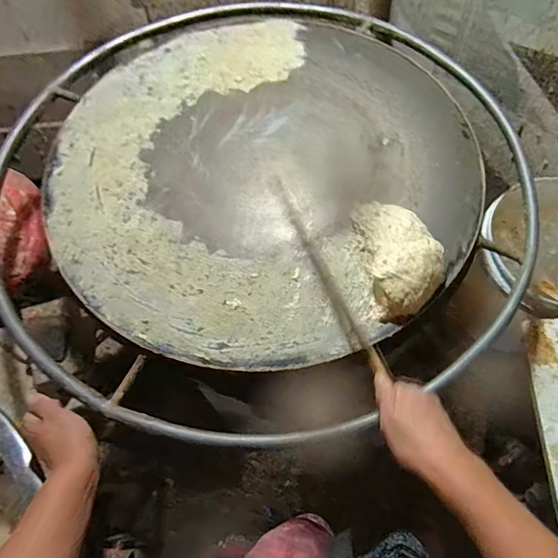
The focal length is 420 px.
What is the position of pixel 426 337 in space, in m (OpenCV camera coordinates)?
(0.411, 0.165, 1.112)

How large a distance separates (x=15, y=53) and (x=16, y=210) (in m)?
0.42

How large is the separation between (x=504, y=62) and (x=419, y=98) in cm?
31.1

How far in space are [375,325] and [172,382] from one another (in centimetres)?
89.4

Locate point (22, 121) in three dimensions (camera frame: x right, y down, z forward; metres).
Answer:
(-0.404, -0.248, 0.798)

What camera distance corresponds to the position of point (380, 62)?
755 millimetres

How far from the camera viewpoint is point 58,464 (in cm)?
47.5

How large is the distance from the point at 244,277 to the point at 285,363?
13.2cm

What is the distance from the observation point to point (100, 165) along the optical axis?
0.69m

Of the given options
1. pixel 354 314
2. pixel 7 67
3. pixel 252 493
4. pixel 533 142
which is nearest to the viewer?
pixel 354 314

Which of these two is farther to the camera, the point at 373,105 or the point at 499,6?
the point at 499,6

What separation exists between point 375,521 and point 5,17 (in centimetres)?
147.2

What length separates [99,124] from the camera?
739 mm

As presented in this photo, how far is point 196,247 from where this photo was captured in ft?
2.01

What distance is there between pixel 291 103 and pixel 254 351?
1.362 feet

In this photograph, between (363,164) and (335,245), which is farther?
(363,164)

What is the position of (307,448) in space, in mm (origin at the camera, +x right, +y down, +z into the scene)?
(91, 518, 1239)

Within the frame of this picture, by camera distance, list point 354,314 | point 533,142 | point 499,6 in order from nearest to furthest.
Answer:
point 354,314 → point 499,6 → point 533,142

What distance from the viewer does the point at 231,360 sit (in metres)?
0.53

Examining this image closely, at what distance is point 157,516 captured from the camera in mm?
1218

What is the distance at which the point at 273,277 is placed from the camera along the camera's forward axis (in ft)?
1.90

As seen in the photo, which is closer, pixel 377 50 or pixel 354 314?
pixel 354 314

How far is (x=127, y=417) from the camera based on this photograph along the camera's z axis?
1.729 feet
